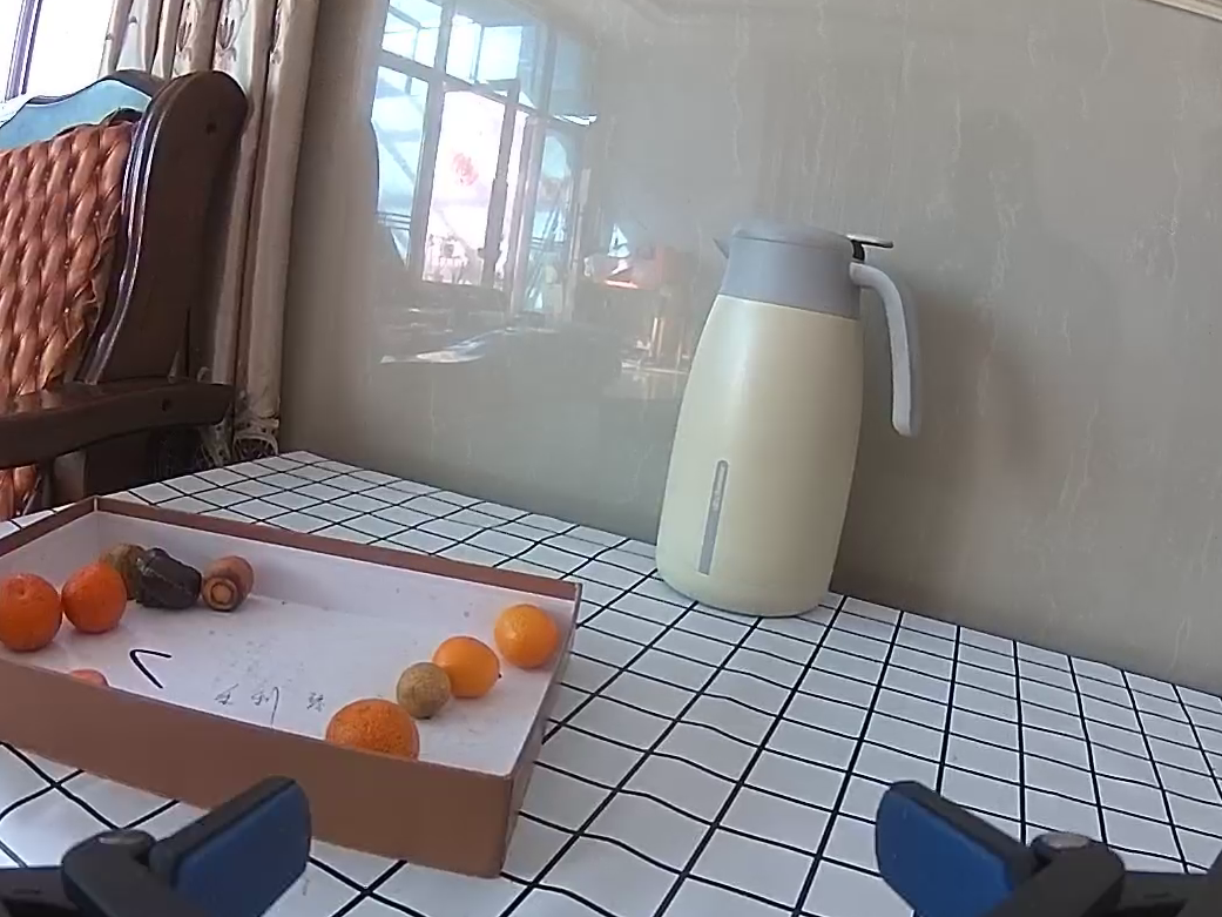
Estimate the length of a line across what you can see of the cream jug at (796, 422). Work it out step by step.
Physical size ≈ 27.3 cm
Edges: (758, 615), (834, 231)
Size in the image = √((834 - 758)² + (615 - 231)²) = 391 px
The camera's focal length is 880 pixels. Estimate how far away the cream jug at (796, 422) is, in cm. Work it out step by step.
Distance from the camera = focal length · physical size / size in the image = 880 · 27.3 / 391 = 61.4 cm
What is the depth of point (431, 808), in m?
0.308
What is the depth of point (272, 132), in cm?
80.1
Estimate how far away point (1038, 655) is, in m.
0.615
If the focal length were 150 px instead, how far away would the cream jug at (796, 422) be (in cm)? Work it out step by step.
Distance from the camera = focal length · physical size / size in the image = 150 · 27.3 / 391 = 10.5 cm
